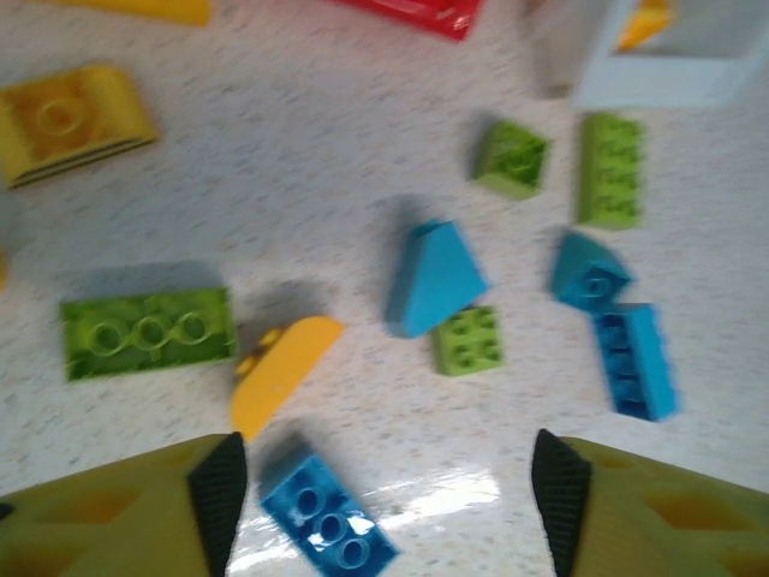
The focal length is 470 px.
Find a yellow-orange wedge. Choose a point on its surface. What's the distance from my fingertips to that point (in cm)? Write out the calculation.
Where the fingertips would meet: at (390, 459), depth: about 9.3 cm
Yellow-orange wedge: at (282, 374), depth: about 19.3 cm
Forward = object depth - fingertip depth = 19.3 - 9.3 = 10.0 cm
Right of the fingertips: about -4.3 cm
Down from the fingertips: about 0.2 cm
Total distance = sqrt(forward^2 + right^2 + down^2) = sqrt(10.0^2 + (-4.3)^2 + 0.2^2) = 10.9 cm
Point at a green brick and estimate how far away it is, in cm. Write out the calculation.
Location: (148, 333)
Opposite edges: (143, 293), (152, 369)
Apparent span = sqrt((152 - 143)^2 + (369 - 293)^2) = 77 px
Actual span: about 3.1 cm
Distance from the camera = focal length * actual span / apparent span = 470 * 3.1 / 77 = 18.9 cm
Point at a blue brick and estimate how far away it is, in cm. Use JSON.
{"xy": [327, 529], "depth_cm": 20.7}
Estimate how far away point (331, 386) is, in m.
0.231
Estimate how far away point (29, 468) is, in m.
0.191
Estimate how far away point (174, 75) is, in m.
0.217
